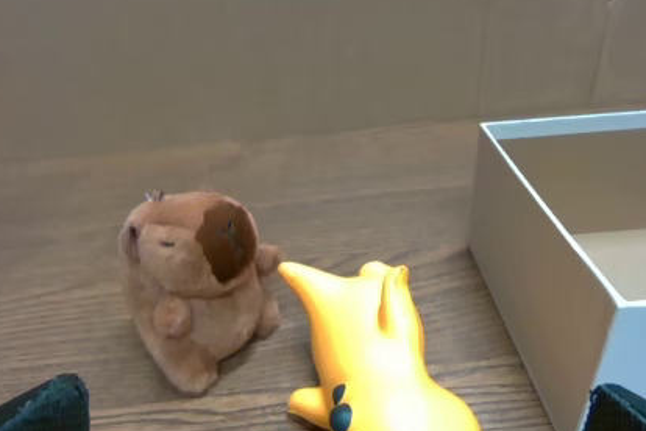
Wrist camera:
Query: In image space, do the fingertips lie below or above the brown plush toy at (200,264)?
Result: Below.
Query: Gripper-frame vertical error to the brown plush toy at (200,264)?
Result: Down by 61 millimetres.
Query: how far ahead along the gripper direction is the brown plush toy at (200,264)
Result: Approximately 152 millimetres.
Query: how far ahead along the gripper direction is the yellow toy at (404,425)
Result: Approximately 74 millimetres.
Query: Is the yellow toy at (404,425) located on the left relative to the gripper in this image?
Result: no
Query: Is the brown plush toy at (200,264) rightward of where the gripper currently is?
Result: no
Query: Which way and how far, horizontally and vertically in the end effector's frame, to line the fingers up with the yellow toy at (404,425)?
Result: Right by 26 millimetres and down by 88 millimetres.
